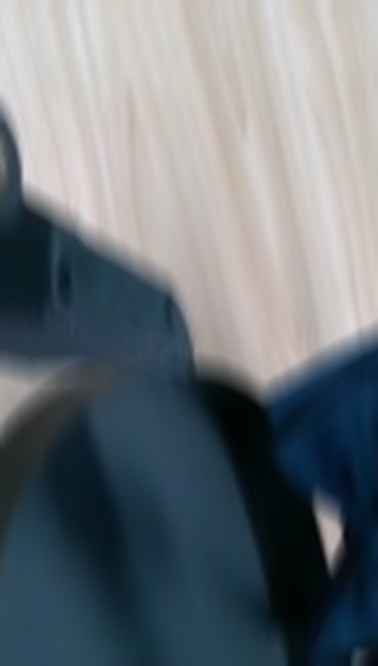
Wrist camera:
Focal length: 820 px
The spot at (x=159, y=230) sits 0.317 m from the camera.
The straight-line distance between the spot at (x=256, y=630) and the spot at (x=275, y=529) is 0.048 m.
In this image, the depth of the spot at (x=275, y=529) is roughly 0.349 m.
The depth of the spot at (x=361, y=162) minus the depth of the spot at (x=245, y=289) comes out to 0.057 m.
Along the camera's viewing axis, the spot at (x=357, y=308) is 0.408 m out.
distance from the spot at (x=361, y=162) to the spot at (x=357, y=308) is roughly 0.069 m
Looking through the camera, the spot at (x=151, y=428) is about 0.310 m away.
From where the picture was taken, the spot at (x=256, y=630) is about 0.351 m away.
